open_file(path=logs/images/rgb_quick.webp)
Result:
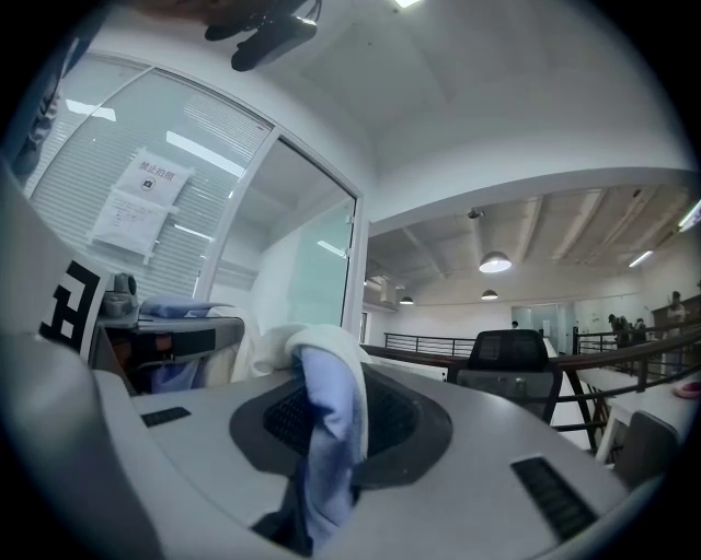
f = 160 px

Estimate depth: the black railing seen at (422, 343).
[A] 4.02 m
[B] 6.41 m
B
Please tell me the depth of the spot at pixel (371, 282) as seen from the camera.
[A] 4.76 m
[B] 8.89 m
A
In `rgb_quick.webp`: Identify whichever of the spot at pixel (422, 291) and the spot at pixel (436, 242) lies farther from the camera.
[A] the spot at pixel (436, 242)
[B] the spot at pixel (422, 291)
B
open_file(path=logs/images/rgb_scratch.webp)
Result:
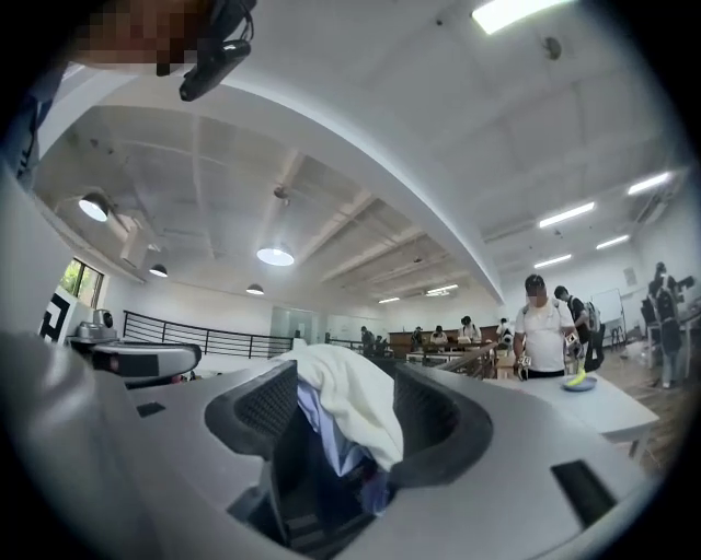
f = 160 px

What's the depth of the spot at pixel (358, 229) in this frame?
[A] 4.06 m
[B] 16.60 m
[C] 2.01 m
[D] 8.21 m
A
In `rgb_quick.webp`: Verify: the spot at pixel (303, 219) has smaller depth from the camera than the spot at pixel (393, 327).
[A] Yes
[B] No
A
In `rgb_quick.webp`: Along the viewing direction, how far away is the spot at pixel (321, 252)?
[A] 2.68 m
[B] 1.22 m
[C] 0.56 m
B
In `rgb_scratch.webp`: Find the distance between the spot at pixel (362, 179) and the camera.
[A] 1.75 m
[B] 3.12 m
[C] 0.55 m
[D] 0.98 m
D
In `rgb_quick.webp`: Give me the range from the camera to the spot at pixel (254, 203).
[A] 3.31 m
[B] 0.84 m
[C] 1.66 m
B
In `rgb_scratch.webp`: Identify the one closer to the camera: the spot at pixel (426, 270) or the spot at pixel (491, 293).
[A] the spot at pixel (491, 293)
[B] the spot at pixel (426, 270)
A
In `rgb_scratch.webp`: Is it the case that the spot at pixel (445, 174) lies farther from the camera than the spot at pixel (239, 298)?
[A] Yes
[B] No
B
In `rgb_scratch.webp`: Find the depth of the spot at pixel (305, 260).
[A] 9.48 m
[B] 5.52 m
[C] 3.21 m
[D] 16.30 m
B
